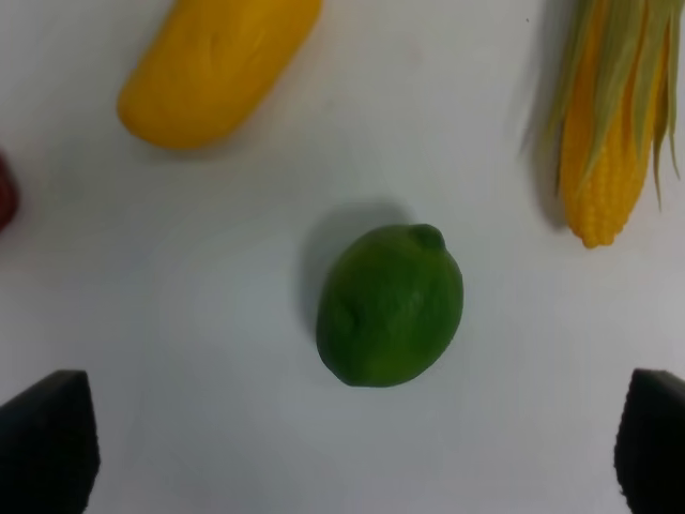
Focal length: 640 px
Depth ordering question: the corn cob seen at (610, 130) in front of pixel (246, 280) relative to the camera?
Yes

Does pixel (475, 374) lie beyond 0.8 metres of the camera?
No

Judging from the image, how far is the corn cob seen at (610, 130) from pixel (475, 374)? (in meters) Number only.
0.131

